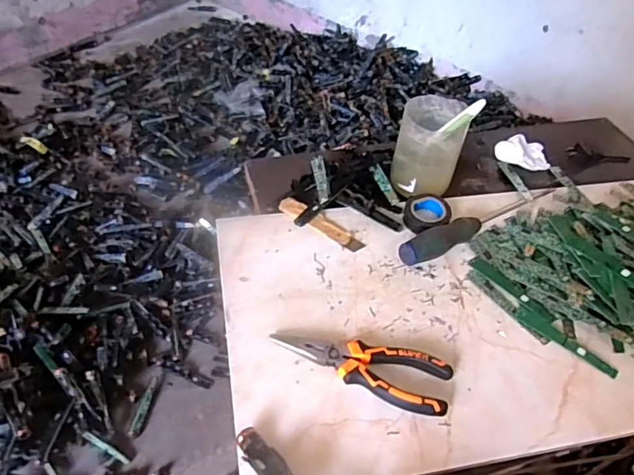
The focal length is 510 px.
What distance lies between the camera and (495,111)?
1.341 m

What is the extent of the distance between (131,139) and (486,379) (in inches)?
42.52

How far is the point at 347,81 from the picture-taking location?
4.641 ft

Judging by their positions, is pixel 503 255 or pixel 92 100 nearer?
pixel 503 255

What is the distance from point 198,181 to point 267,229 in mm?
682

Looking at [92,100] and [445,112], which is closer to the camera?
[445,112]

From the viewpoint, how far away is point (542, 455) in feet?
1.358

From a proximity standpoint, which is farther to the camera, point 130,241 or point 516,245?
point 130,241

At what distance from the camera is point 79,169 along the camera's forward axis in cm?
117.5

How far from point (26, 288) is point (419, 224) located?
70.3 centimetres

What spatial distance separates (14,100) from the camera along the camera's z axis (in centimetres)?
130.9

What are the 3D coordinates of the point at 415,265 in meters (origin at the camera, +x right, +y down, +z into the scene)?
(0.103, 0.029, 0.529)

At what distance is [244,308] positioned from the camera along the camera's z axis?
0.475 m

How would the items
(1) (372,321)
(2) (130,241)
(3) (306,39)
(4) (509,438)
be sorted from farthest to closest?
(3) (306,39)
(2) (130,241)
(1) (372,321)
(4) (509,438)

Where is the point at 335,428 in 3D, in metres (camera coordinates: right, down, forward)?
(0.015, 0.154, 0.408)

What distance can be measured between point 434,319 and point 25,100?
1.269 metres

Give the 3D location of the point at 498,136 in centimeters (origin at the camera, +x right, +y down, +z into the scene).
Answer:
(24.8, -13.8, 69.4)

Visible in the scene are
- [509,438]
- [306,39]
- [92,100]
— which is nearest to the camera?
[509,438]

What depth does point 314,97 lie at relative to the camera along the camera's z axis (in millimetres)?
1389

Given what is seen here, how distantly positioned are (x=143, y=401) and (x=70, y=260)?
333 mm

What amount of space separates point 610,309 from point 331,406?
0.282 metres

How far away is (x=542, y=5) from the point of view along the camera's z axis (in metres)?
1.176

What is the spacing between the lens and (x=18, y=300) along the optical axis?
866 mm
